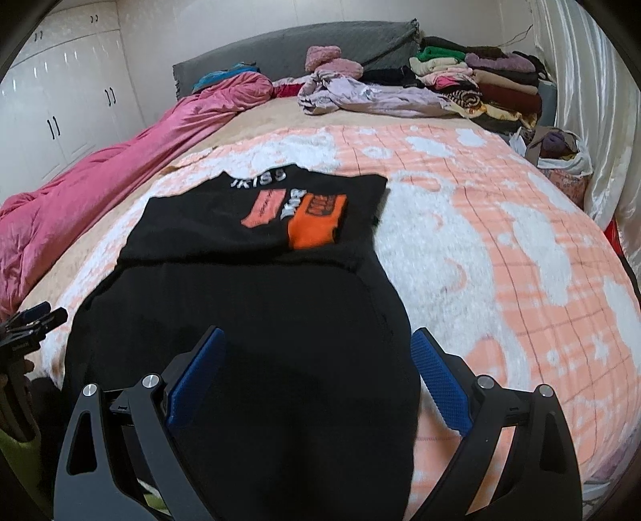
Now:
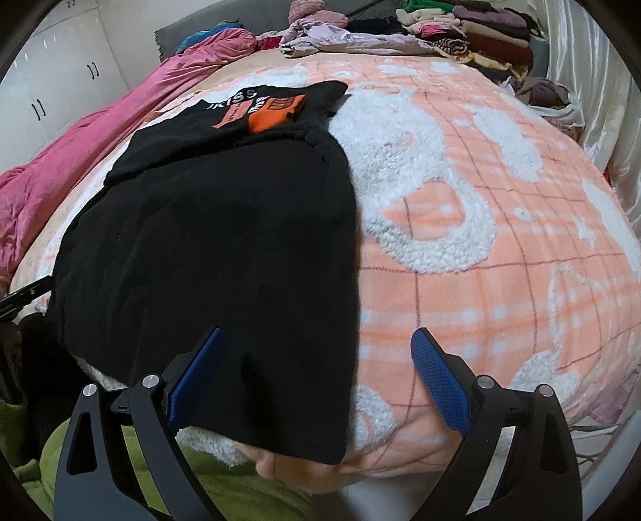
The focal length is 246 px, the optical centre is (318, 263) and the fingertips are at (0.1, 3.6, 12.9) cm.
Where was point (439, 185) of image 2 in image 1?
[489, 344]
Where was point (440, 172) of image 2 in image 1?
[490, 326]
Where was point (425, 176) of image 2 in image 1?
[477, 332]
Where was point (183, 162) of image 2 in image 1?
[211, 269]
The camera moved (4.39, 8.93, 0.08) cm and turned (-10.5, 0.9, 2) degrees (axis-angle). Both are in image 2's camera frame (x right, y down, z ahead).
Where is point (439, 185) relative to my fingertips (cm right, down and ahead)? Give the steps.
In image 1: (489, 344)
Lens distortion: too large to triangulate
Estimated depth ≈ 16.5 cm
Right of the camera ≈ 9.2 cm
Down from the camera ≈ -5.9 cm
Offset = (right, down, depth) - fingertips = (9.2, -5.9, 16.5) - (0.1, 3.6, 12.9) = (9.1, -9.5, 3.6) cm
Would the fingertips close on that exact spot? no
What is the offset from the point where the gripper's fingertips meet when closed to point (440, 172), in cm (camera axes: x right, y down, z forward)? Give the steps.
In image 1: (490, 326)
Lens distortion: too large to triangulate
Estimated depth ≈ 17.2 cm
Right of the camera ≈ 9.8 cm
Down from the camera ≈ -7.4 cm
Offset = (right, down, depth) - fingertips = (9.8, -7.4, 17.2) - (0.1, 3.6, 12.9) = (9.7, -11.0, 4.3) cm
Would the fingertips close on that exact spot? no
